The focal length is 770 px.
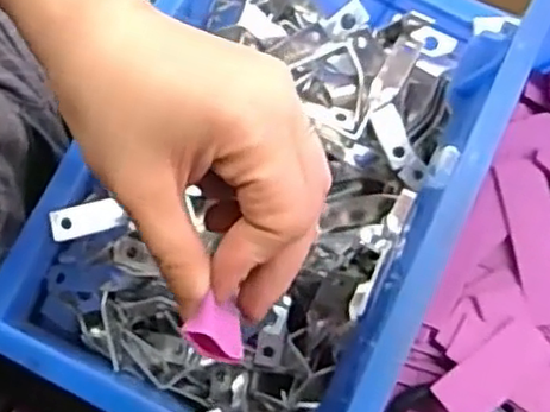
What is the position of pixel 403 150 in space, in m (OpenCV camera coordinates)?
(0.072, -0.033, 0.451)

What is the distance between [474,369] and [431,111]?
5.99 inches

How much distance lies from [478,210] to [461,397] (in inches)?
3.48

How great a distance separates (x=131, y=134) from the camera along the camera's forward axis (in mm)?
247

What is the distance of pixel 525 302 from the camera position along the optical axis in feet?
1.269

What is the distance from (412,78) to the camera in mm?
453

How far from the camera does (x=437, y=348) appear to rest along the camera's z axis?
37.6 centimetres

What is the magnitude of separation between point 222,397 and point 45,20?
28.0 cm

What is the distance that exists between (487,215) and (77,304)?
0.234 metres

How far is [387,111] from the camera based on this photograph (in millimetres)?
455

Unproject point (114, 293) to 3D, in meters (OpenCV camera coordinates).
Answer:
(-0.093, 0.050, 0.442)

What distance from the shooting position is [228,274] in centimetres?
26.4

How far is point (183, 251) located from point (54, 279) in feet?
0.700

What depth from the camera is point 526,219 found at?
1.299ft

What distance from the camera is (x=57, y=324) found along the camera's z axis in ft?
1.498

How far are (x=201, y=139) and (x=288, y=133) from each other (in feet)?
0.093

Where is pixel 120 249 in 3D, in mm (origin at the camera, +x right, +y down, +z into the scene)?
(-88, 25, 435)

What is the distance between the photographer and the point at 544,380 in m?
0.371
